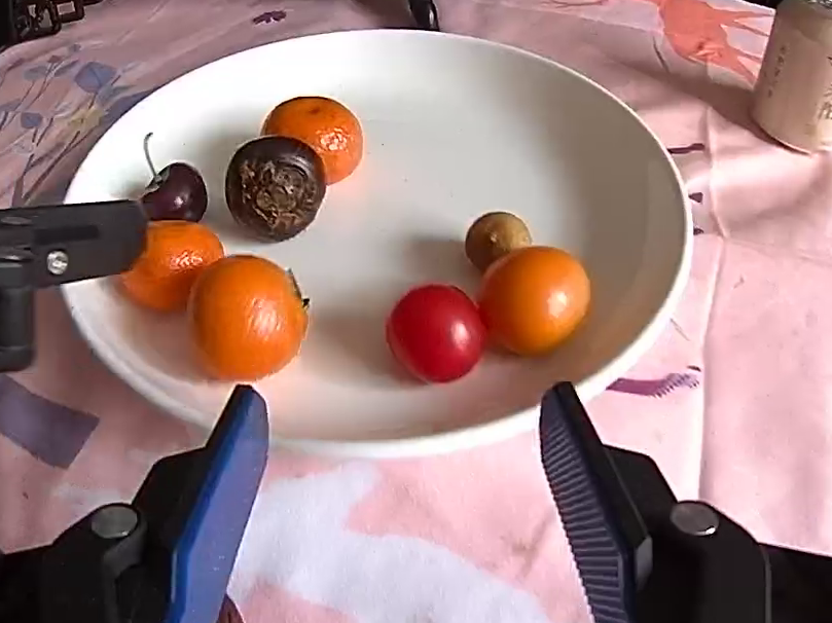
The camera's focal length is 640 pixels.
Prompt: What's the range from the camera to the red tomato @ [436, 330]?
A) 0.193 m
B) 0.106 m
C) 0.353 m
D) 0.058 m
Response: A

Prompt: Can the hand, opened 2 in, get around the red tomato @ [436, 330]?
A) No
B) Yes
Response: B

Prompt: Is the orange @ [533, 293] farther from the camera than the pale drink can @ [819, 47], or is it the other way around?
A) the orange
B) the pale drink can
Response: B

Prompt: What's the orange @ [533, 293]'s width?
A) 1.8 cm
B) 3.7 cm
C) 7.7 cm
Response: B

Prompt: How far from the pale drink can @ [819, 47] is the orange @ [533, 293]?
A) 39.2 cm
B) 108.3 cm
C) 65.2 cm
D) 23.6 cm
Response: D

